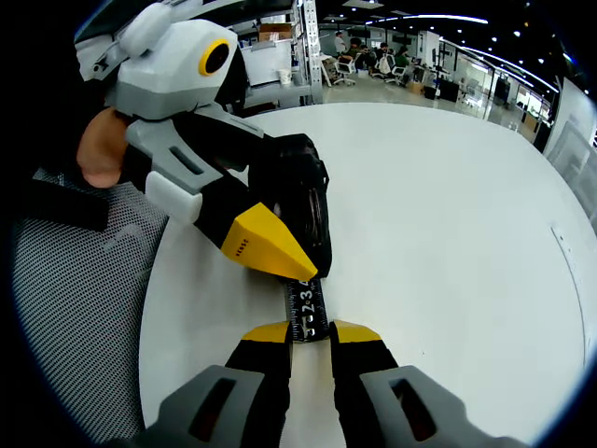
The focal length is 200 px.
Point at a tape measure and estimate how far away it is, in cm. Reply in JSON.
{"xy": [305, 303], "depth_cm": 11.3}
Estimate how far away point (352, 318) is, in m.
0.124
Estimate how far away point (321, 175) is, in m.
0.112
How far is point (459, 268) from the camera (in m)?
0.133
